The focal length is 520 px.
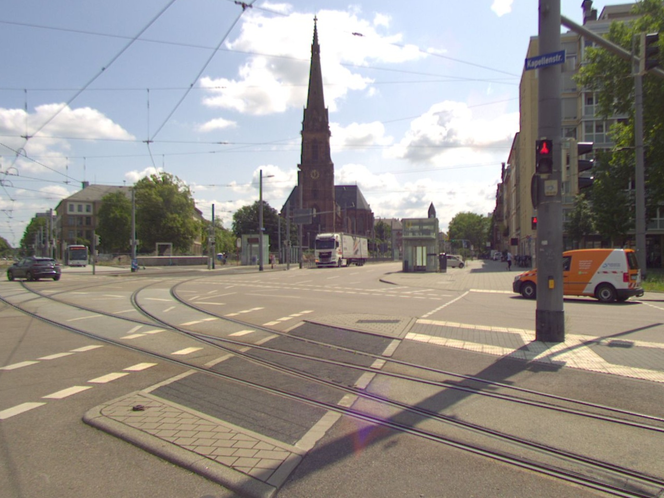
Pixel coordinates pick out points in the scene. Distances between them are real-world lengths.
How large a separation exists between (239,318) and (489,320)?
21.0ft

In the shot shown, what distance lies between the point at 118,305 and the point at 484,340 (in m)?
13.6

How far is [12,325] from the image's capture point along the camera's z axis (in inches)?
515

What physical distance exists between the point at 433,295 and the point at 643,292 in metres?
9.10

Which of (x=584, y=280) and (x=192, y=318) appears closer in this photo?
(x=192, y=318)

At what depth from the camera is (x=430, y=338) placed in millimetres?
9523

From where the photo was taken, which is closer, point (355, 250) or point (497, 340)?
point (497, 340)

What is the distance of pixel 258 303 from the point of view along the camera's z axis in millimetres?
18159

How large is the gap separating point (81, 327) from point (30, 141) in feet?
29.9

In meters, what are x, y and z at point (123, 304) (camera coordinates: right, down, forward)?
(-7.31, 1.90, 18.92)

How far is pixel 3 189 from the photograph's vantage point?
3004 cm

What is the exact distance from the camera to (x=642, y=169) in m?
41.1

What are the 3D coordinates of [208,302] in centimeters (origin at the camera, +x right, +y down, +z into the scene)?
(-435, 187, 1888)

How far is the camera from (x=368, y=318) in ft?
41.9

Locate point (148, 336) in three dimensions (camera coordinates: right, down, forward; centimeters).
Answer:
(-371, 173, 1090)

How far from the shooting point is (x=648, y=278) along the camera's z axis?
16.1 meters

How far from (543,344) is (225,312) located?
387 inches

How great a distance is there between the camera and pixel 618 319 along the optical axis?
42.0ft

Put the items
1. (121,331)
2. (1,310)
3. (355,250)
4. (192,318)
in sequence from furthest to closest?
(355,250) > (1,310) > (192,318) > (121,331)

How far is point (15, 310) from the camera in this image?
1708 centimetres

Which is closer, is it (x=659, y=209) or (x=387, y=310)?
(x=387, y=310)

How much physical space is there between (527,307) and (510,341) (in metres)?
8.59

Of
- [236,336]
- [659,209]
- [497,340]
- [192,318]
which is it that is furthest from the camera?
[659,209]
